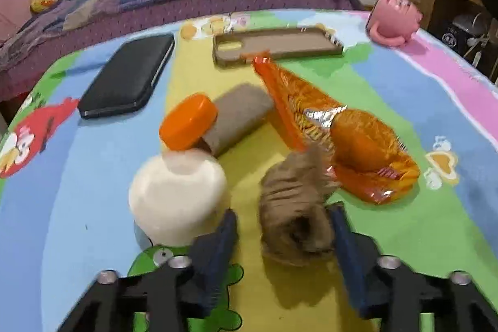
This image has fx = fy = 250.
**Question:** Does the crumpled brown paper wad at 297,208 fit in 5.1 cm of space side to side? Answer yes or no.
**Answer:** yes

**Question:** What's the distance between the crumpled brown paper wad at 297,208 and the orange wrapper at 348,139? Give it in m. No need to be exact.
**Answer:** 0.07 m

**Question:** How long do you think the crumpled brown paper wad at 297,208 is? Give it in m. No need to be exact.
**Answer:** 0.05 m

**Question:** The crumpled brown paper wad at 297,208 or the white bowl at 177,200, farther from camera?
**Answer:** the white bowl

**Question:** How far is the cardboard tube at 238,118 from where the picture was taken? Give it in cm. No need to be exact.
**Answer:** 15 cm

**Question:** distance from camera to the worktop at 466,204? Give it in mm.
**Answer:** 139 mm

